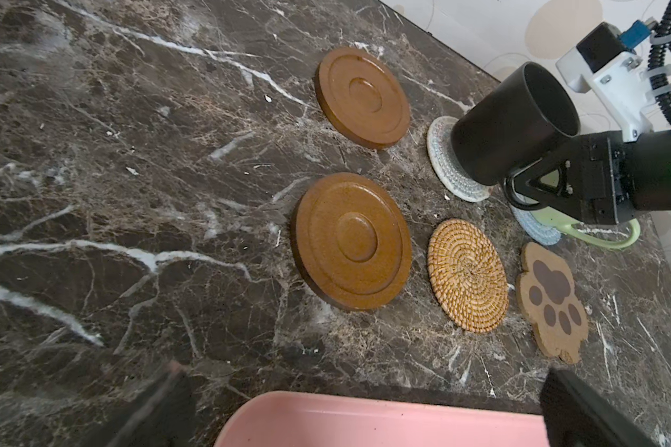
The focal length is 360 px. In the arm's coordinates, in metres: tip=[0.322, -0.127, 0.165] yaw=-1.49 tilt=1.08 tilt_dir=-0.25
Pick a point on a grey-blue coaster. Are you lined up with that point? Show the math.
Grey-blue coaster: pixel (532, 225)
Spot straight below the gripper: (222, 404)
Offset right in the picture ≈ 0.336 m
Offset up in the picture ≈ 0.182 m
Picture right, in the arm's axes = (cos(yaw), sin(yaw)) = (cos(-1.49), sin(-1.49)) = (0.081, -0.997)
Picture up, in the arm's axes = (-sin(yaw), cos(yaw)) = (0.997, 0.081)
Move = offset right · picture right + offset up · picture up = 0.336 · (0.081, -0.997) + 0.182 · (0.997, 0.081) = (0.209, -0.320) m
Target = tip + move = (0.322, -0.127) + (0.209, -0.320) = (0.531, -0.447) m
Distance to move = √(0.209² + (-0.320)²) = 0.382 m
Lined up (within 0.02 m)? 0.382 ≥ 0.02, so no
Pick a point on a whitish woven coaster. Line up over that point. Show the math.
Whitish woven coaster: pixel (442, 159)
Spot straight below the gripper: (222, 404)
Offset right in the picture ≈ 0.187 m
Offset up in the picture ≈ 0.221 m
Picture right, in the arm's axes = (cos(yaw), sin(yaw)) = (cos(-1.49), sin(-1.49)) = (0.081, -0.997)
Picture up, in the arm's axes = (-sin(yaw), cos(yaw)) = (0.997, 0.081)
Move = offset right · picture right + offset up · picture up = 0.187 · (0.081, -0.997) + 0.221 · (0.997, 0.081) = (0.235, -0.169) m
Target = tip + move = (0.322, -0.127) + (0.235, -0.169) = (0.557, -0.296) m
Distance to move = √(0.235² + (-0.169)²) = 0.289 m
Lined up before the move (within 0.02 m)? 0.289 ≥ 0.02, so no
